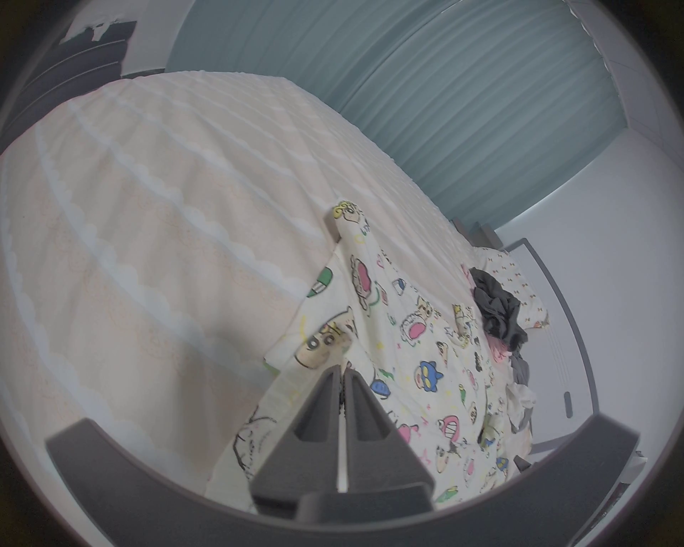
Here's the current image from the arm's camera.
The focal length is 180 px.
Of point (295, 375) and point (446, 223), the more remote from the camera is point (446, 223).
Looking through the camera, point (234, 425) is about 0.08 metres away.
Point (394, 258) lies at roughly 0.32 metres from the camera.
